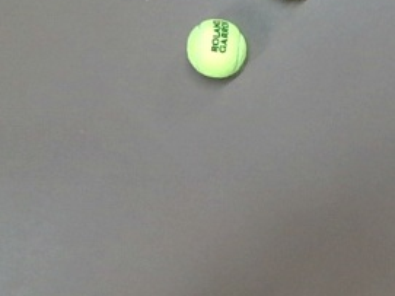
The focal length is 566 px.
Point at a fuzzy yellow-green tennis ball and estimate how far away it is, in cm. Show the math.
Pixel: (216, 47)
Opposite edges: (187, 45), (246, 52)
Size in the image = sqrt((246 - 187)^2 + (52 - 45)^2) = 59 px
Physical size: about 6.8 cm
Distance = focal length * physical size / size in the image = 566 * 6.8 / 59 = 65.2 cm
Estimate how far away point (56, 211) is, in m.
0.729
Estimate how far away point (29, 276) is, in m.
0.745
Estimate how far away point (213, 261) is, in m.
0.734
